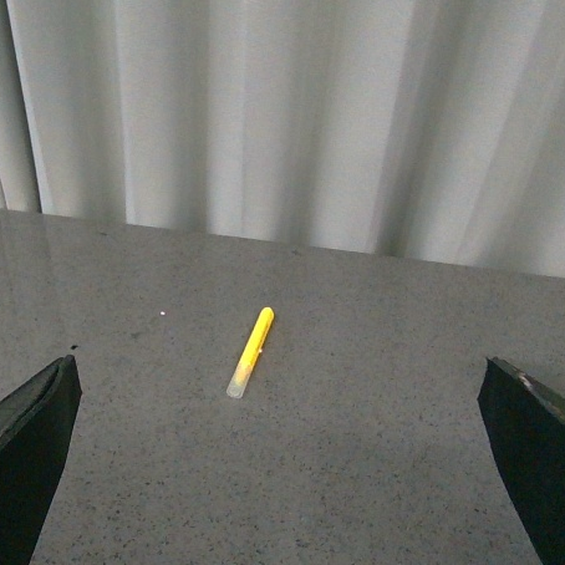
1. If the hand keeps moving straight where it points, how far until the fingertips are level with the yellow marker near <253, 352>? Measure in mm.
Something like 313 mm.
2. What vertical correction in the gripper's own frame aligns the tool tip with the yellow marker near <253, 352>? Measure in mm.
Move 247 mm down.
